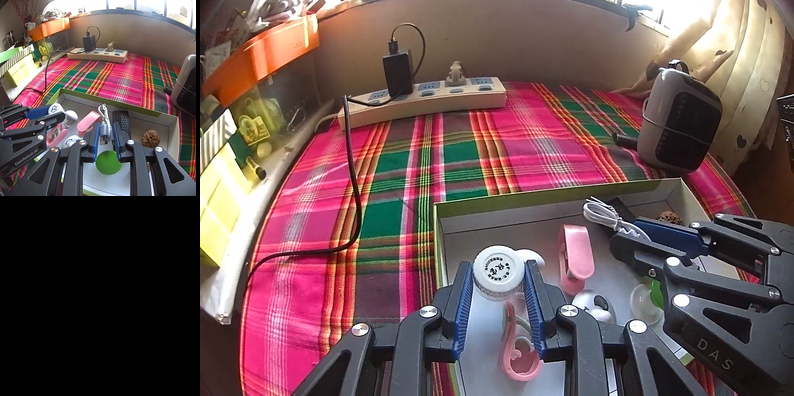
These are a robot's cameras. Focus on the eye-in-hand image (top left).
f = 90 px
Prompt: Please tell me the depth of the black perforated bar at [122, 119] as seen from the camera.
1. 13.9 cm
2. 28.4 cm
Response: 1

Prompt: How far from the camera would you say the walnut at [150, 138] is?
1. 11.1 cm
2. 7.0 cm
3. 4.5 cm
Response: 1

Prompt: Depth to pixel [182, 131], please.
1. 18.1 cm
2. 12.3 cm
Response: 2

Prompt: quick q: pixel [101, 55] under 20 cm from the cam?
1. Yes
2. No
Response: 2

